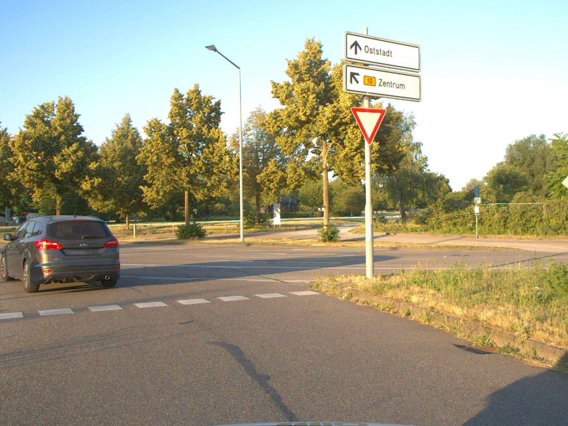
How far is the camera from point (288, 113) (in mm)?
29442

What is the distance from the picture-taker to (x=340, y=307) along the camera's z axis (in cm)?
936

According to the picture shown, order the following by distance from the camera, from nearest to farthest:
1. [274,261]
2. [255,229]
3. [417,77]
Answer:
1. [417,77]
2. [274,261]
3. [255,229]

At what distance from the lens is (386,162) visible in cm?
3137

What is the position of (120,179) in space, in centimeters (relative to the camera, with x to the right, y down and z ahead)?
(-1156, -227, 4061)

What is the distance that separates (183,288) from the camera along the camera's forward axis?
1207 centimetres

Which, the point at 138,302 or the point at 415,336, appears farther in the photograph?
the point at 138,302

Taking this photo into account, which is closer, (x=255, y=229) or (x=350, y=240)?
(x=350, y=240)

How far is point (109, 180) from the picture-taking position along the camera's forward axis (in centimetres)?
4079

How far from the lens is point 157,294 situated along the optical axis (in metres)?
11.1

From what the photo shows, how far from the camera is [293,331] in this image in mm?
7600

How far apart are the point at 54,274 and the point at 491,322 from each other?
7.66 meters

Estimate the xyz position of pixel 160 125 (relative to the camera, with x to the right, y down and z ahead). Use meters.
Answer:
(-7.30, -4.89, 33.91)

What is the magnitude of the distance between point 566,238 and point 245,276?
21.6 metres

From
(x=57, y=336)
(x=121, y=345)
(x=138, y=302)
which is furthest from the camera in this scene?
(x=138, y=302)

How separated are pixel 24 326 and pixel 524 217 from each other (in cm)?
3163

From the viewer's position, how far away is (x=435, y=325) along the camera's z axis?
778cm

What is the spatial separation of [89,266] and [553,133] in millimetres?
32601

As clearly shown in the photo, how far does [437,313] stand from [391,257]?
13.3 meters

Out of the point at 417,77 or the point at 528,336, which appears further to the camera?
the point at 417,77

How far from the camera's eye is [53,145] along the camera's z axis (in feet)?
130

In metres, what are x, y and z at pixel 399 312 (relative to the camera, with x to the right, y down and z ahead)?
(1.80, 1.48, 8.90)

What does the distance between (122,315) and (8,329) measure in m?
1.60
